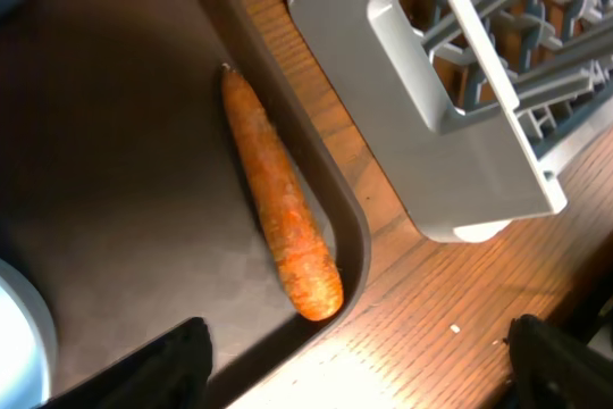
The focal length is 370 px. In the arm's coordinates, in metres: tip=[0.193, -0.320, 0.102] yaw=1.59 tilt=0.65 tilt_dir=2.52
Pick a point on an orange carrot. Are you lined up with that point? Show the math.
Orange carrot: pixel (305, 266)
Where the gripper would land if lowered vertically: (280, 284)
Gap right in the picture ≈ 0.010 m
Gap up in the picture ≈ 0.009 m
Picture right, in the arm's axes = (cos(yaw), sin(yaw)) = (cos(1.59), sin(1.59)) = (-0.019, 1.000)
Picture up, in the arm's axes = (-sin(yaw), cos(yaw)) = (-1.000, -0.019)
Move = gap right · picture right + gap up · picture up = 0.010 · (-0.019, 1.000) + 0.009 · (-1.000, -0.019) = (-0.009, 0.010) m
Goal = tip + move = (0.193, -0.320) + (-0.009, 0.010) = (0.184, -0.310) m
Distance to move = √((-0.009)² + 0.010²) = 0.013 m
Lined up (within 0.02 m)? 0.013 < 0.02, so yes
